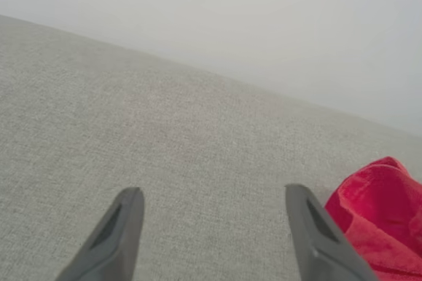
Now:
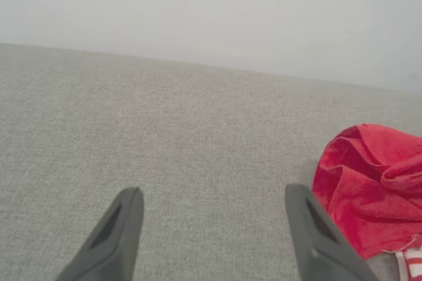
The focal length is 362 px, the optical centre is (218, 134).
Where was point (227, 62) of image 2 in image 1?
[241, 75]
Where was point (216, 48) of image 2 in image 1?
[232, 59]
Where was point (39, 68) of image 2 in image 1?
[56, 54]
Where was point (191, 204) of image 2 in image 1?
[191, 223]
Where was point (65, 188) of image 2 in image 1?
[68, 186]
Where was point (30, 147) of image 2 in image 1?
[37, 137]
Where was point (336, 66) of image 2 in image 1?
[347, 96]
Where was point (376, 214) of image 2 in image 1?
[375, 264]
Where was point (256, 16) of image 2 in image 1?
[277, 34]
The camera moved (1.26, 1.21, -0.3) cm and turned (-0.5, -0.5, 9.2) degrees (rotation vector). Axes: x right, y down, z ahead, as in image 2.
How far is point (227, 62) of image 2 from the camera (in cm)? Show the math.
In image 1: (241, 75)
Lens distortion: small
Corrected for the turn = (241, 75) rotated by (0.5, 0.5, -9.2) degrees = (234, 69)
Parallax in x = 234 - 227 = 7 px, too small to triangulate
Depth ~ 69.6 cm
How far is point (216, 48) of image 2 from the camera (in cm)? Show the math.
In image 1: (232, 59)
Lens distortion: small
Corrected for the turn = (232, 59) rotated by (0.5, 0.5, -9.2) degrees = (223, 54)
Parallax in x = 223 - 216 = 7 px, too small to triangulate
Depth ~ 68.0 cm
